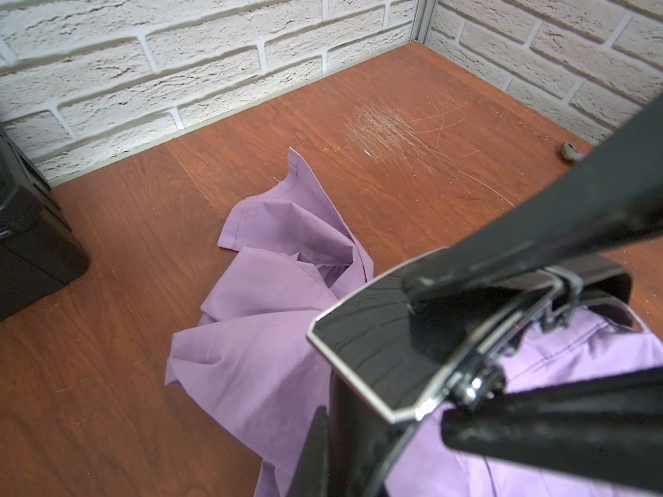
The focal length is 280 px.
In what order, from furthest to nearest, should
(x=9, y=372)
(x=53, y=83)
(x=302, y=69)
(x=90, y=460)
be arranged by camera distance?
(x=302, y=69) → (x=53, y=83) → (x=9, y=372) → (x=90, y=460)

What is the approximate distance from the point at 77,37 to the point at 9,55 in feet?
0.227

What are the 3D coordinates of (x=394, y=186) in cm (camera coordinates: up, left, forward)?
(8.6, -9.5, 41.7)

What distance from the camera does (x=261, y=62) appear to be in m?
0.516

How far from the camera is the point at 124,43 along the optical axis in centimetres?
38.7

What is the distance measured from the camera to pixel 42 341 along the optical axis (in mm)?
284

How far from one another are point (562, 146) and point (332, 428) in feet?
1.936

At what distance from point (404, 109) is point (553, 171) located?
0.885ft

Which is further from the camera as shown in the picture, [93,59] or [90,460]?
[93,59]

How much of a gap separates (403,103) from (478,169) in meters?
0.193

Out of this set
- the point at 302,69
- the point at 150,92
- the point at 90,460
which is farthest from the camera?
the point at 302,69

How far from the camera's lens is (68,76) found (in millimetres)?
371

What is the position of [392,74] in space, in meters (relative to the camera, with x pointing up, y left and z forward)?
(0.337, -0.127, 0.586)

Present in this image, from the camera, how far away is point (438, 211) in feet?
1.302

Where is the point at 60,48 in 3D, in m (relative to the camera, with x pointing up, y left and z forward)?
(0.226, 0.325, 0.352)

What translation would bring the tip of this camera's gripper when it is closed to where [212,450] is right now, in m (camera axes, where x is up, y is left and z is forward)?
(-0.112, 0.106, 0.148)

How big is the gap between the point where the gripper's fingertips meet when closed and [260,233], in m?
0.285

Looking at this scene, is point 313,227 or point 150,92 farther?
point 150,92

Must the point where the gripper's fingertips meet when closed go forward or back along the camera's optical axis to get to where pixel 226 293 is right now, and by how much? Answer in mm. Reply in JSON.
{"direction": "forward", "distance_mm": 174}

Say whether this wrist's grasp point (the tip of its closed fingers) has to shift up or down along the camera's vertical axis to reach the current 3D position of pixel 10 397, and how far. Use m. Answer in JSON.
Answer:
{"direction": "down", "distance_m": 0.074}

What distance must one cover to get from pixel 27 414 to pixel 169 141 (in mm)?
356

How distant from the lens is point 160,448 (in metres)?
0.242

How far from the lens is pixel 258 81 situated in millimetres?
532

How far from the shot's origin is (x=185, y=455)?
239mm

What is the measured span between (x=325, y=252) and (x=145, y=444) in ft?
0.774

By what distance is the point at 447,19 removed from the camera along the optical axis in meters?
0.620

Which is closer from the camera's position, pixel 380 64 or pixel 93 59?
pixel 93 59
